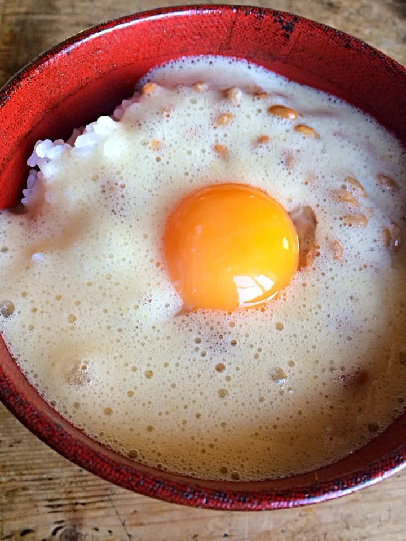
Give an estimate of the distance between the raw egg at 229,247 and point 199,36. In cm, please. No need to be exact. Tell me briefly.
Roughly 7 centimetres.
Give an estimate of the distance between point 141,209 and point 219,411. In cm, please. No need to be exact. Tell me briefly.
Roughly 7 centimetres.
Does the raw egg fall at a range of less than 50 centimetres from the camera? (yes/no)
yes
